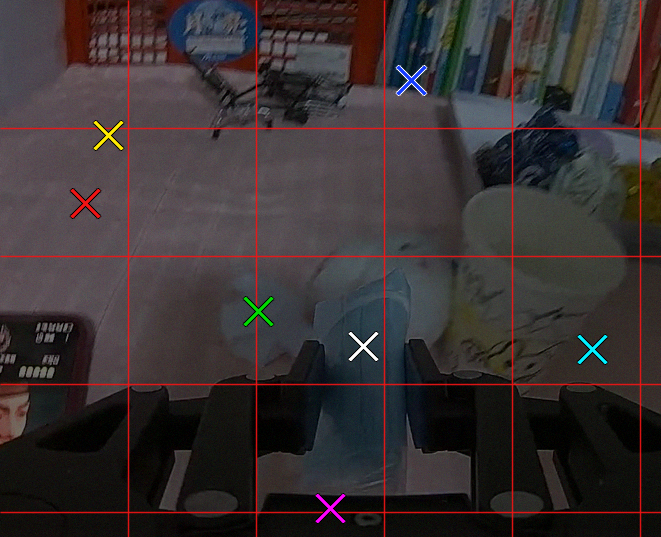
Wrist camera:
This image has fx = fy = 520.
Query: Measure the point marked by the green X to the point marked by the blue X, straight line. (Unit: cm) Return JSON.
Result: {"answer_cm": 41.2}
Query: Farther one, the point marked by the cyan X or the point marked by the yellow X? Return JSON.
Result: {"answer": "point marked by the yellow X"}
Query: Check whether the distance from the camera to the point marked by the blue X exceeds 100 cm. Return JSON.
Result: {"answer": false}
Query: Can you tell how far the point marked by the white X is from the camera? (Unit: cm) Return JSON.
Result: {"answer_cm": 13.3}
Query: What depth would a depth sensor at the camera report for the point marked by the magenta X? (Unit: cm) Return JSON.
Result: {"answer_cm": 6.4}
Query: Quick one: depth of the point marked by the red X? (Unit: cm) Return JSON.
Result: {"answer_cm": 34.6}
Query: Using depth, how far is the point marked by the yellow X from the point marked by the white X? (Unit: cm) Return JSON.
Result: {"answer_cm": 38.6}
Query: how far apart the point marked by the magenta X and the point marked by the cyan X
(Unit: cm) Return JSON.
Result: {"answer_cm": 27.1}
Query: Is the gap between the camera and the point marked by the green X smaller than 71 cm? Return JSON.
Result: {"answer": true}
